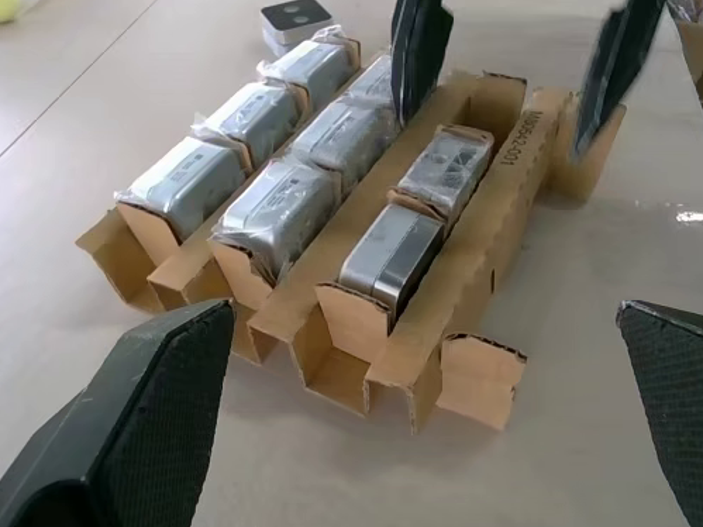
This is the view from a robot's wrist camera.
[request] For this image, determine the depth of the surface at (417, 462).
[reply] approx. 17.2 centimeters
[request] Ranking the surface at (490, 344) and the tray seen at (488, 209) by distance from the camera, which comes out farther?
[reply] the tray seen at (488, 209)
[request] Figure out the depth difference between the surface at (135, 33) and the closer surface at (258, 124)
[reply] approx. 14.9 centimeters
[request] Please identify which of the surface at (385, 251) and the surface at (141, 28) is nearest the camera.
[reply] the surface at (385, 251)
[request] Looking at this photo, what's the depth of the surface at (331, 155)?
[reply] approx. 22.1 centimeters
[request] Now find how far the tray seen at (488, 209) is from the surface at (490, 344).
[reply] approx. 7.0 centimeters
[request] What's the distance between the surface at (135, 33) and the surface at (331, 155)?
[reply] approx. 25.2 centimeters
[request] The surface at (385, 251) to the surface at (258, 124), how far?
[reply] approx. 9.6 centimeters
